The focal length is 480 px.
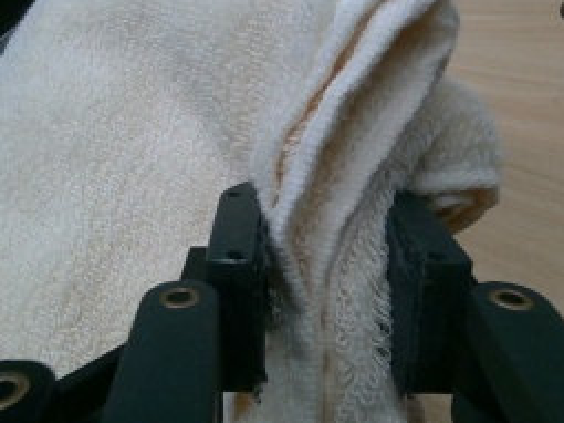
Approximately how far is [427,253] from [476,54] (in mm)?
314

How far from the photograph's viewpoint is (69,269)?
10.9cm

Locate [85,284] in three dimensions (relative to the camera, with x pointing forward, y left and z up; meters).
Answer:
(0.106, 0.043, -0.016)

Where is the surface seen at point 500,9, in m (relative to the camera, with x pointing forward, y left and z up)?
(0.362, -0.167, 0.154)

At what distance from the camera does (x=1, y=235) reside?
120 mm

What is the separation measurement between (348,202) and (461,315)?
0.024 meters

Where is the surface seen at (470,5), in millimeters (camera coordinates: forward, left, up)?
(375, -149, 163)

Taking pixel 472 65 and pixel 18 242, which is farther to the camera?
pixel 472 65

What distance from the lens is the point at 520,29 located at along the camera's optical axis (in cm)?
34.1

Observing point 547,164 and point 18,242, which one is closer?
point 18,242

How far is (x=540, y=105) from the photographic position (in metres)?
0.294

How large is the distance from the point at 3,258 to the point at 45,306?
0.022 metres

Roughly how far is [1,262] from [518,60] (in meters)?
0.329

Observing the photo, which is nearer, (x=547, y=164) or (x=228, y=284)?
(x=228, y=284)

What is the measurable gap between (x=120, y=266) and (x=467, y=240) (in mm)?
199

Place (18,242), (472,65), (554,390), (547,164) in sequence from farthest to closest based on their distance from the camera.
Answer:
(472,65) > (547,164) > (18,242) > (554,390)

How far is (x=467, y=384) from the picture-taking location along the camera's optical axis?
71 mm

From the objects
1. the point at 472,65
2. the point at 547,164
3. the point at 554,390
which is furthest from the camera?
the point at 472,65

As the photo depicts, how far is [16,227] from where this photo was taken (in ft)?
0.393

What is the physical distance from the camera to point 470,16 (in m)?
0.368

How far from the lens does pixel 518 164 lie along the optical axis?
0.273m

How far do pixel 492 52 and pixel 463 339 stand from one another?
0.318 metres

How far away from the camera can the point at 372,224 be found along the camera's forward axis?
0.081 m
